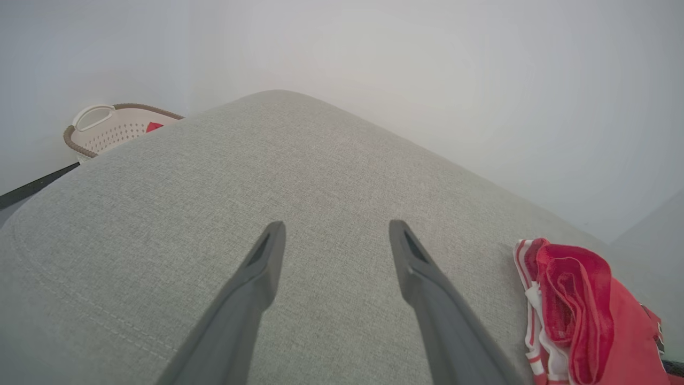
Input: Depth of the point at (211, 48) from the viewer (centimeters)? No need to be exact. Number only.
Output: 79
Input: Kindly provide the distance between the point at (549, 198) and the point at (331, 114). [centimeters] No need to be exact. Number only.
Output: 65
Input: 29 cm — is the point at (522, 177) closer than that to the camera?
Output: No
